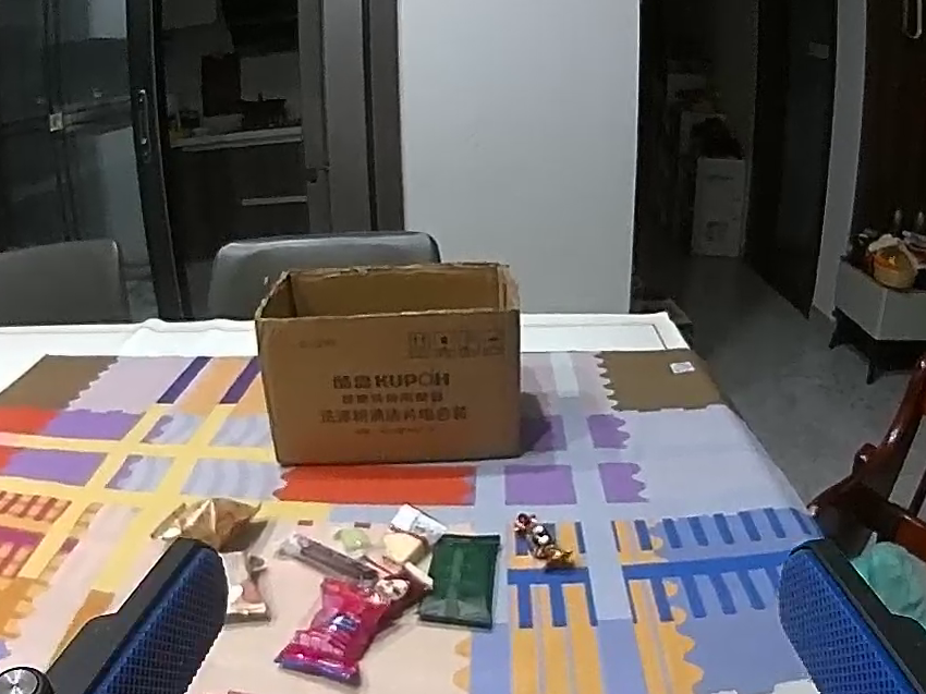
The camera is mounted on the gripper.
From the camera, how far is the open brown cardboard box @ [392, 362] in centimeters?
Approx. 58.5 centimeters.
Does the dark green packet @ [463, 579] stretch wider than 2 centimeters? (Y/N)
Y.
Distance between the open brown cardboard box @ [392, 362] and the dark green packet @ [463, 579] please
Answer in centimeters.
Approx. 20.3 centimeters.
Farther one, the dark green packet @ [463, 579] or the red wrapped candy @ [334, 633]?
The dark green packet.
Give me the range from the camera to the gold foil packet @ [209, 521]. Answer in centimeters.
Approx. 49.3 centimeters.
